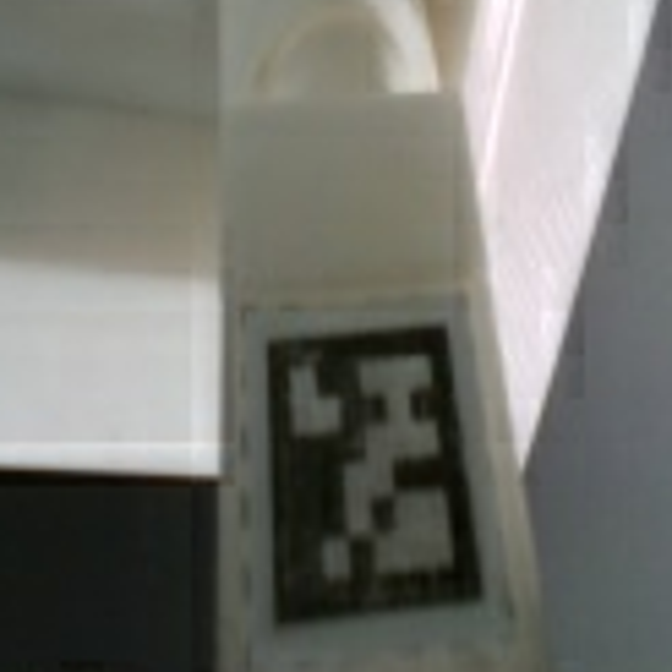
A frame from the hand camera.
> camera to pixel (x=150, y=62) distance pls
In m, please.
0.151
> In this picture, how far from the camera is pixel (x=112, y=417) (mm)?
150
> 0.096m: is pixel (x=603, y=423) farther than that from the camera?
yes
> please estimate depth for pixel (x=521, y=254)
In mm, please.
143
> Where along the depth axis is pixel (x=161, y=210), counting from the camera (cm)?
14.5
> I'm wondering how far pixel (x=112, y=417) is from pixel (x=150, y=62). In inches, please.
1.4
